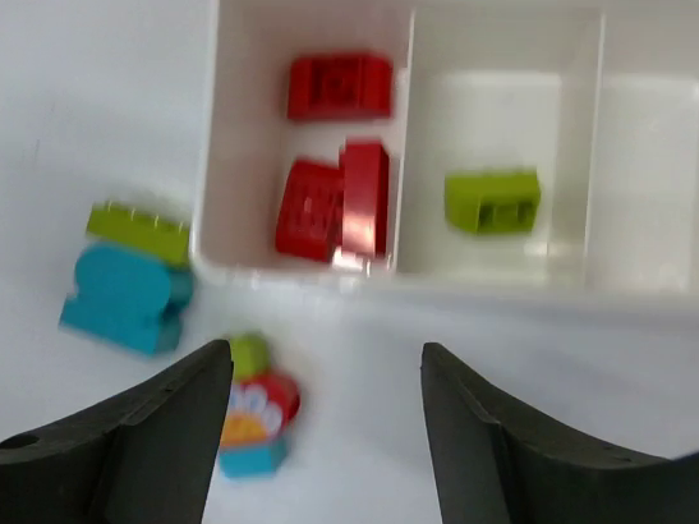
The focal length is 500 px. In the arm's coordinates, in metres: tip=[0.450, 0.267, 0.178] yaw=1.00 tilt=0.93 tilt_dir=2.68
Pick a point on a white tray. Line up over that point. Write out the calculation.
White tray: pixel (654, 74)
Going straight down, the gripper lands at: (374, 333)
Gap right in the image ≈ 0.162 m
Gap up in the image ≈ 0.148 m
Image right, in the arm's axes = (cos(yaw), sin(yaw)) = (cos(1.00), sin(1.00)) = (0.540, 0.841)
Image up, in the arm's axes = (-sin(yaw), cos(yaw)) = (-0.841, 0.540)
Move = gap right × image right + gap up × image up = 0.162 × (0.540, 0.841) + 0.148 × (-0.841, 0.540) = (-0.037, 0.216) m
Target = tip + move = (0.450, 0.267) + (-0.037, 0.216) = (0.413, 0.483) m
Length of the move = √((-0.037)² + 0.216²) = 0.219 m
Lined up before the move (within 0.02 m)? 0.219 ≥ 0.02, so no
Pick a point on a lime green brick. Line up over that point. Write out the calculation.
Lime green brick: pixel (487, 202)
Going straight down, the gripper lands at: (374, 333)
Gap right in the image ≈ 0.064 m
Gap up in the image ≈ 0.069 m
Image right, in the arm's axes = (cos(yaw), sin(yaw)) = (cos(1.00), sin(1.00)) = (0.540, 0.841)
Image up, in the arm's axes = (-sin(yaw), cos(yaw)) = (-0.841, 0.540)
Move = gap right × image right + gap up × image up = 0.064 × (0.540, 0.841) + 0.069 × (-0.841, 0.540) = (-0.023, 0.091) m
Target = tip + move = (0.450, 0.267) + (-0.023, 0.091) = (0.427, 0.358) m
Length of the move = √((-0.023)² + 0.091²) = 0.094 m
Lined up before the move (within 0.02 m)? 0.094 ≥ 0.02, so no
